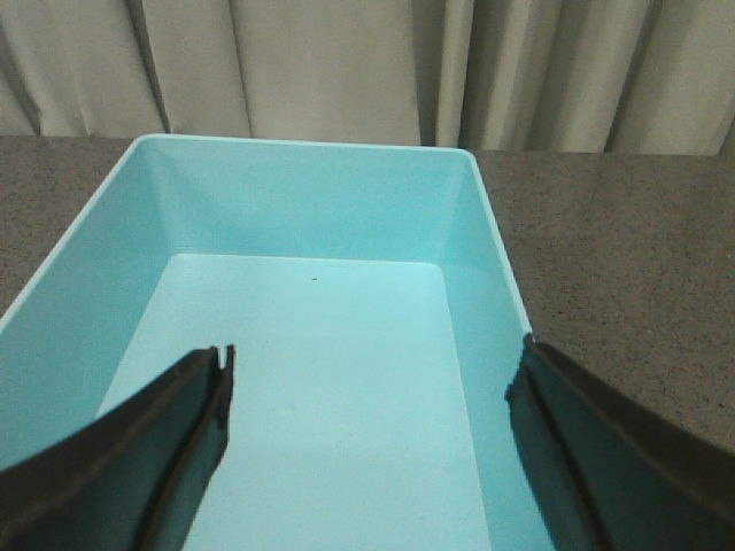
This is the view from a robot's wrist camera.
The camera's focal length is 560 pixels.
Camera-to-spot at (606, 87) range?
607 millimeters

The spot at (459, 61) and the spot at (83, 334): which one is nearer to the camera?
The spot at (83, 334)

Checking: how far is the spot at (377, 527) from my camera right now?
284 millimeters

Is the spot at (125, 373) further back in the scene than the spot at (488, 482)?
Yep

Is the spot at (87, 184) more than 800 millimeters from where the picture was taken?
Nope

